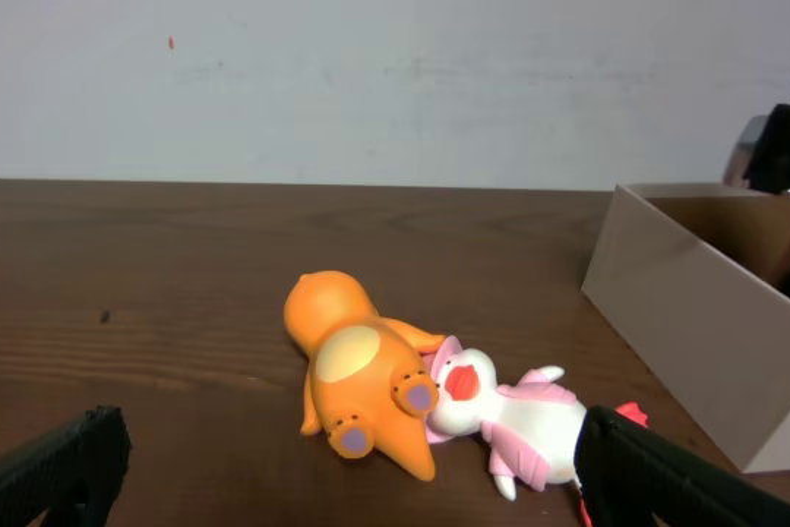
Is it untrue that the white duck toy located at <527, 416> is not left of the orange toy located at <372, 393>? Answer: no
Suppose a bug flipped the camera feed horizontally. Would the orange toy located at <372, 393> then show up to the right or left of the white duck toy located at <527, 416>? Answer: right
